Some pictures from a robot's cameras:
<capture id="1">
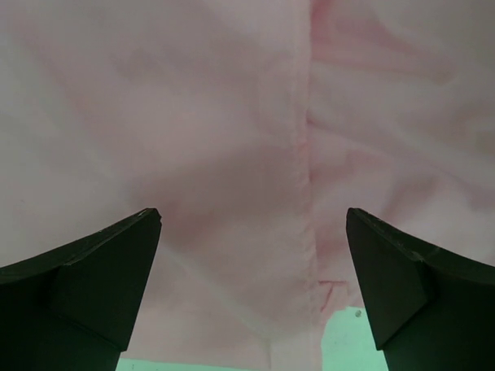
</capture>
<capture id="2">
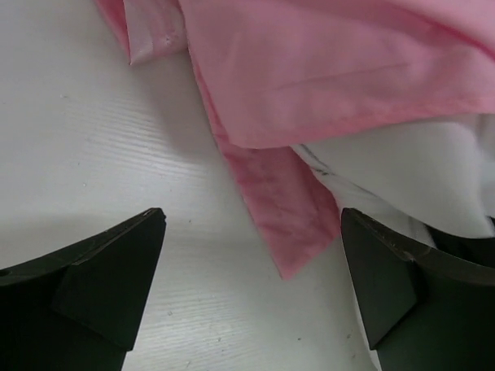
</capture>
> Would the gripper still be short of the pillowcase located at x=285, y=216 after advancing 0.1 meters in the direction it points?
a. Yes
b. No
b
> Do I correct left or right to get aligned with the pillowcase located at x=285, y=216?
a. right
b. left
a
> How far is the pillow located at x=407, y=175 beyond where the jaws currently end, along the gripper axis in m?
0.025 meters.
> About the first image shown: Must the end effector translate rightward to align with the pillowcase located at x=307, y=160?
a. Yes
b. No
a
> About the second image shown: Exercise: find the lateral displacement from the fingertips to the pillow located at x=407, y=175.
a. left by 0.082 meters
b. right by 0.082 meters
b
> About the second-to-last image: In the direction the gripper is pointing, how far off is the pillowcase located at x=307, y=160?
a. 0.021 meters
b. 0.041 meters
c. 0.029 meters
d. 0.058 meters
d
